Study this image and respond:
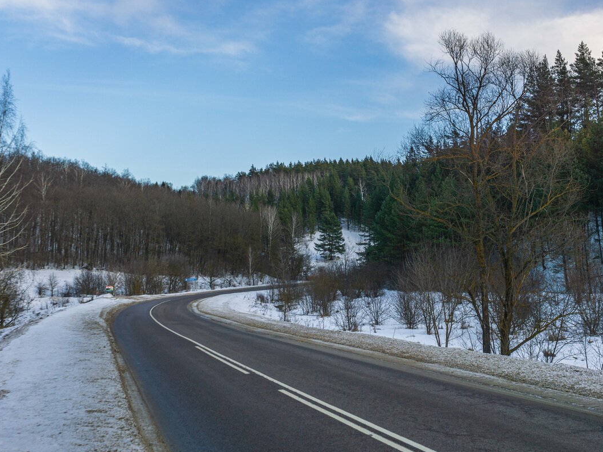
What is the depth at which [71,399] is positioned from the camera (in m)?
6.97

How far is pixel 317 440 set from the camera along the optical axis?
5327 millimetres

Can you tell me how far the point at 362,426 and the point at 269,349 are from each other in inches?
293

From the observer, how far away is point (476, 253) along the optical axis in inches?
621

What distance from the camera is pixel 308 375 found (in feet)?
30.1

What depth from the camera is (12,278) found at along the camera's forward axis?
71.5ft

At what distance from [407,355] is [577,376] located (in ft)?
13.0

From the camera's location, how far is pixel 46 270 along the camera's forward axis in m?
65.7

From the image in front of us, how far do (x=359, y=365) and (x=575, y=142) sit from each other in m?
23.7

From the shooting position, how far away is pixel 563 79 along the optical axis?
1668cm

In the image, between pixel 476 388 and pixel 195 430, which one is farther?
pixel 476 388

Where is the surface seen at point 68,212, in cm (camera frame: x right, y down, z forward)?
(-4276, -238, 7545)

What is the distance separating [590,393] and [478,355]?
3788 millimetres

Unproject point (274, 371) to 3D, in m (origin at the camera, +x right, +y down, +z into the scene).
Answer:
(-0.63, 3.37, 9.61)

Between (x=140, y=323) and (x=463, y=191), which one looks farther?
(x=140, y=323)

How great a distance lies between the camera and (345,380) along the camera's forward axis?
869cm

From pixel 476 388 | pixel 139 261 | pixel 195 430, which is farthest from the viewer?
pixel 139 261

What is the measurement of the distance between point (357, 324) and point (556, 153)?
16.5 meters

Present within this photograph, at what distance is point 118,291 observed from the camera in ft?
183

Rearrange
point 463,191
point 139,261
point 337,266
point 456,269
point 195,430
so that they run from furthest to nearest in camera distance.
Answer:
point 139,261
point 337,266
point 456,269
point 463,191
point 195,430

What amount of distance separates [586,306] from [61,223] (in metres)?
78.9

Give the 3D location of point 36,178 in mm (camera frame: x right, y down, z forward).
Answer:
(-42335, -7510, 65453)

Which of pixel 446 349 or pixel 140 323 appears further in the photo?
pixel 140 323
